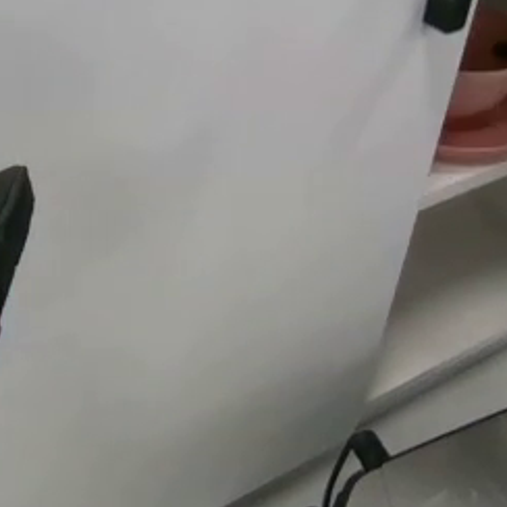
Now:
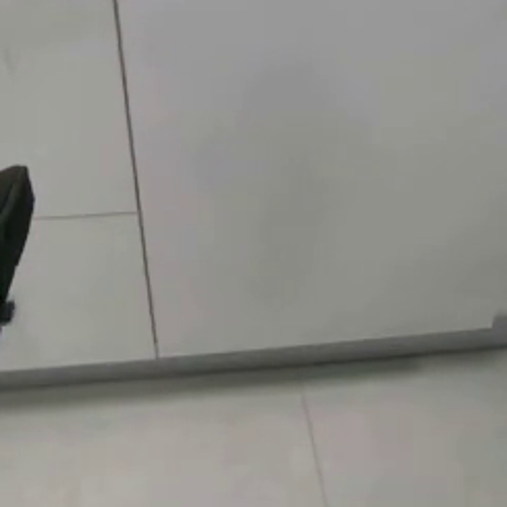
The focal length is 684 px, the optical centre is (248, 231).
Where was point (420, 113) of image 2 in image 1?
[257, 291]
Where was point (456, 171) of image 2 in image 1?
[304, 329]
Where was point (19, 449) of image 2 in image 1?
out of view
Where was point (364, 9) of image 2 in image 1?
[169, 209]
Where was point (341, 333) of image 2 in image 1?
out of view
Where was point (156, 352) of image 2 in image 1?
out of view
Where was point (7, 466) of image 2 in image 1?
out of view
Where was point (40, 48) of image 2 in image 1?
out of view
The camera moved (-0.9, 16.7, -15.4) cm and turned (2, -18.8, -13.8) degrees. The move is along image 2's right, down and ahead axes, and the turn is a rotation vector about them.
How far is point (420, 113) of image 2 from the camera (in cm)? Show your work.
Same point in image 1: (257, 291)
Lens distortion: small
Without the rotation = (257, 291) rotated by (-2, 18.8, 13.8) degrees = (470, 348)
Disparity in y = 348 - 113 = 235 px
Pixels from centre = 348 - 231 = 117 px
Depth = (focal length × move down - pixels from centre × move ahead) / disparity = (684 × 16.7 - 117 × (-15.4)) / 235 = (11422.8 - (-1801.8)) / 235 = 13224.6 / 235 = 56.3 cm
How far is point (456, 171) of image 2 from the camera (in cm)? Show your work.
Same point in image 1: (304, 329)
Lens distortion: small
Without the rotation = (304, 329) rotated by (-2, 18.8, 13.8) degrees = (512, 402)
Disparity in y = 402 - 171 = 231 px
Pixels from centre = 402 - 231 = 171 px
Depth = (focal length × move down - pixels from centre × move ahead) / disparity = (684 × 16.7 - 171 × (-15.4)) / 231 = (11422.8 - (-2633.4)) / 231 = 14056.2 / 231 = 60.8 cm
